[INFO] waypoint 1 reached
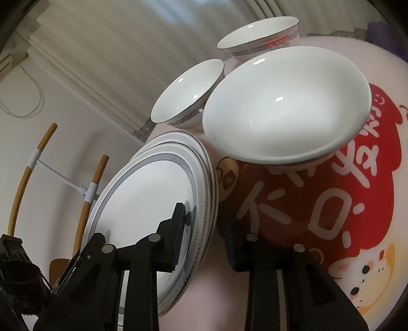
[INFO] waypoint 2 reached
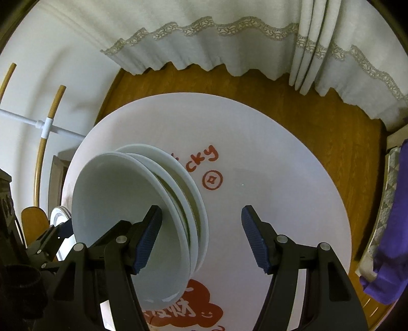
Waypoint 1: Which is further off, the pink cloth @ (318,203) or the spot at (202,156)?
the spot at (202,156)
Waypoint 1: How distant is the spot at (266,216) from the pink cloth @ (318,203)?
39 millimetres
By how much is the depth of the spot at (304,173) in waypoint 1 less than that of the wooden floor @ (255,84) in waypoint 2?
681 millimetres
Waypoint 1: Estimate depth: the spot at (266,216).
99 millimetres
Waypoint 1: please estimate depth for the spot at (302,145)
97 millimetres
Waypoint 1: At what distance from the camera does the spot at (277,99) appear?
110 millimetres
